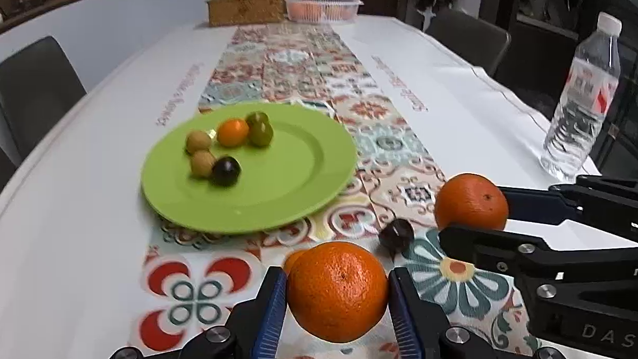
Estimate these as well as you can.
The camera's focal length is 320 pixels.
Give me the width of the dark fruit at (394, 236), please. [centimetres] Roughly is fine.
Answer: A grasp on the dark fruit at (394, 236) requires a jaw opening of about 3 centimetres.
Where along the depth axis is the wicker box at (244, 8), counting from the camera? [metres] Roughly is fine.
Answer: In this image, the depth of the wicker box at (244, 8) is roughly 0.88 metres.
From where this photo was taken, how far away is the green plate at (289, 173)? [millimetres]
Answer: The green plate at (289, 173) has a depth from the camera of 307 millimetres.
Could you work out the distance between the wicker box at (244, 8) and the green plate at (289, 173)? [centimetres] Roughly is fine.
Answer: The straight-line distance between the wicker box at (244, 8) and the green plate at (289, 173) is 85 centimetres.
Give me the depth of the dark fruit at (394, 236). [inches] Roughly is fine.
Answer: The dark fruit at (394, 236) is at a depth of 9 inches.
